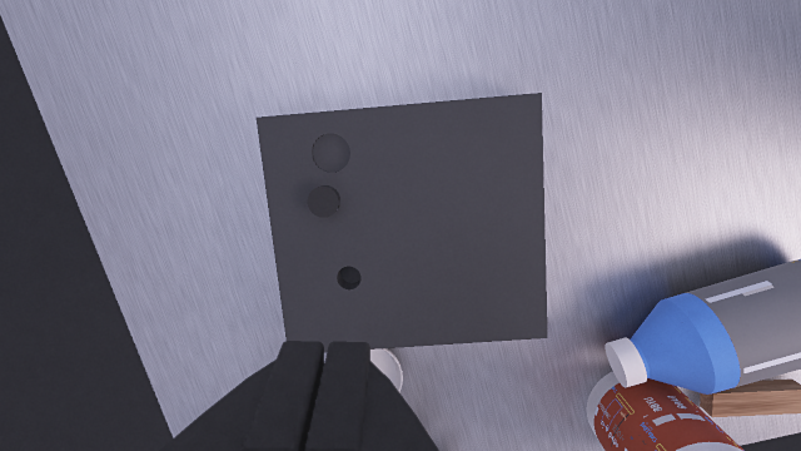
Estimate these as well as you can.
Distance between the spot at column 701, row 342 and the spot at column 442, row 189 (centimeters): 18.2
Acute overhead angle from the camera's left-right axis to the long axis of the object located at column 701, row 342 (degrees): 19
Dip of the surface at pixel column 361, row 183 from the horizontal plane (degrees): 0
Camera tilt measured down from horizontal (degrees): 79
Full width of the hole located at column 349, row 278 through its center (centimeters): 1.6
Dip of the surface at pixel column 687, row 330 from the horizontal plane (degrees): 56
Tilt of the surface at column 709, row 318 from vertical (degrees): 38
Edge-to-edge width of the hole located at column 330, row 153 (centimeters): 2.4
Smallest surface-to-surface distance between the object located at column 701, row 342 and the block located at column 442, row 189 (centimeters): 4.4
